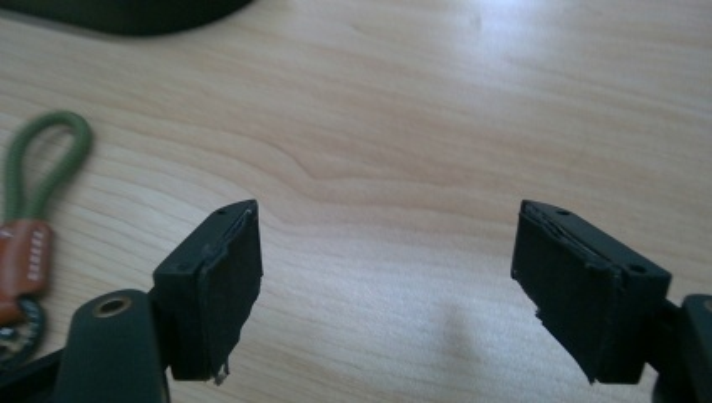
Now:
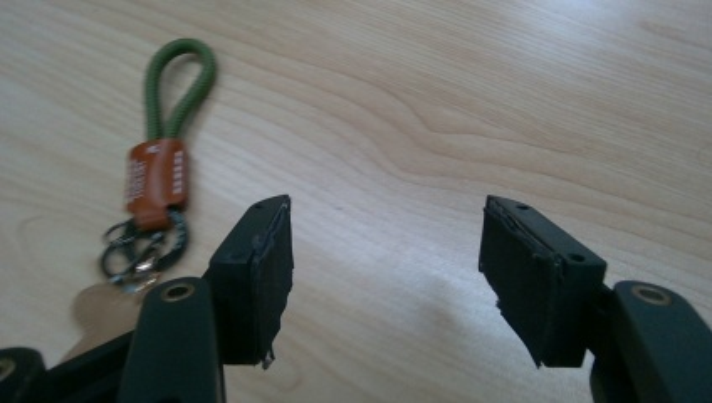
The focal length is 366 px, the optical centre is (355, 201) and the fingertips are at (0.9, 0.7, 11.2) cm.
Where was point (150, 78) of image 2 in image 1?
[12, 153]
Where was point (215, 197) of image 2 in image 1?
[83, 276]
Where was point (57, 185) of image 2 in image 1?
out of view
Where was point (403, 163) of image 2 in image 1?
[286, 215]
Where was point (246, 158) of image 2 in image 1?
[119, 229]
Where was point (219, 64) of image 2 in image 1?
[95, 133]
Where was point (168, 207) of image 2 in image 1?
[20, 297]
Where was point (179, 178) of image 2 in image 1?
[36, 262]
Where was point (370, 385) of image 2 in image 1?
out of view
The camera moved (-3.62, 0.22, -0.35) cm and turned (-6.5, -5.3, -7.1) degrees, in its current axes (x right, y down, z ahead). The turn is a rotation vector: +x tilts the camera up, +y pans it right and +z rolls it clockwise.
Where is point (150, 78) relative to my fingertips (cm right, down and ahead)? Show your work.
In image 1: (12, 153)
Lens distortion: small
Without the rotation = (12, 153) rotated by (6.5, 5.3, 7.1) degrees = (73, 77)
Disparity in x = 73 - 150 = -77 px
Pixels from centre = 73 - 355 = -282 px
Depth = (focal length · move right - pixels from centre · move ahead) / disparity = (366 · (-3.62) - (-282) · (-0.35)) / (-77) = (-1324.92 - 98.7) / (-77) = -1423.62 / (-77) = 18.5 cm
Right of the camera = (x - centre x) · depth / focal length = (150 - 355) · 18.5 / 366 = -10.4 cm
Down from the camera = (y - centre y) · depth / focal length = (78 - 201) · 18.5 / 366 = -6.2 cm
Offset = (right, down, depth) - fingertips = (-10.4, -6.2, 18.5) - (0.9, 0.7, 11.2) = (-11.3, -6.9, 7.3) cm
Between the fingers? no
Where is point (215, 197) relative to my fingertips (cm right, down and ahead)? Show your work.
In image 1: (83, 276)
Lens distortion: small
Without the rotation = (83, 276) rotated by (6.5, 5.3, 7.1) degrees = (131, 201)
Disparity in x = 131 - 215 = -84 px
Pixels from centre = 131 - 355 = -224 px
Depth = (focal length · move right - pixels from centre · move ahead) / disparity = (366 · (-3.62) - (-224) · (-0.35)) / (-84) = (-1324.92 - 78.4) / (-84) = -1403.32 / (-84) = 16.7 cm
Right of the camera = (x - centre x) · depth / focal length = (215 - 355) · 16.7 / 366 = -6.4 cm
Down from the camera = (y - centre y) · depth / focal length = (197 - 201) · 16.7 / 366 = -0.2 cm
Offset = (right, down, depth) - fingertips = (-6.4, -0.2, 16.7) - (0.9, 0.7, 11.2) = (-7.3, -0.9, 5.5) cm
Between the fingers? no
